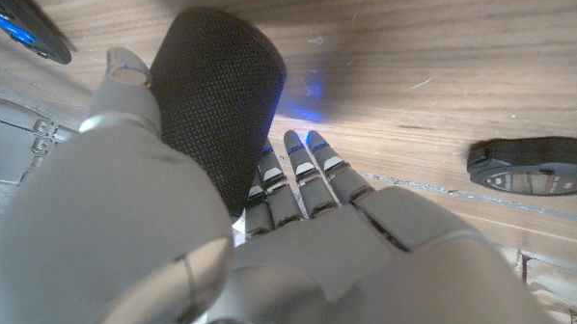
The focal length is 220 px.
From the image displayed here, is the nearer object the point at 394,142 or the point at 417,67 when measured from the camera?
the point at 417,67

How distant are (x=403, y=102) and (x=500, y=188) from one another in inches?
4.23

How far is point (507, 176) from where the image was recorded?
5.98 inches

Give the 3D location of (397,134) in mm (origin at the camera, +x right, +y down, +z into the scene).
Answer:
(89, -21, 180)

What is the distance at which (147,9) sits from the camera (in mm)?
138

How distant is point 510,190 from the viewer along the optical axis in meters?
0.168

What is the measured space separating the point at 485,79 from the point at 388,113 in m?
0.055

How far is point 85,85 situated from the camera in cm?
32.0

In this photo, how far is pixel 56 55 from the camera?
201 mm

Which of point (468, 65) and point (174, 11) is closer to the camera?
point (468, 65)

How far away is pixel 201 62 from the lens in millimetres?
102

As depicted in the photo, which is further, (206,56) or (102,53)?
(102,53)

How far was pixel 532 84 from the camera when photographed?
0.105 metres

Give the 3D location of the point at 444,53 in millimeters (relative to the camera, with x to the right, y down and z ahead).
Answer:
(74, -47, 105)

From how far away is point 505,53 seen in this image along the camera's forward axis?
9.6 centimetres

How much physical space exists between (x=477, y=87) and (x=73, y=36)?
1.034 feet

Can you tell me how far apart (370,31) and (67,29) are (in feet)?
0.834
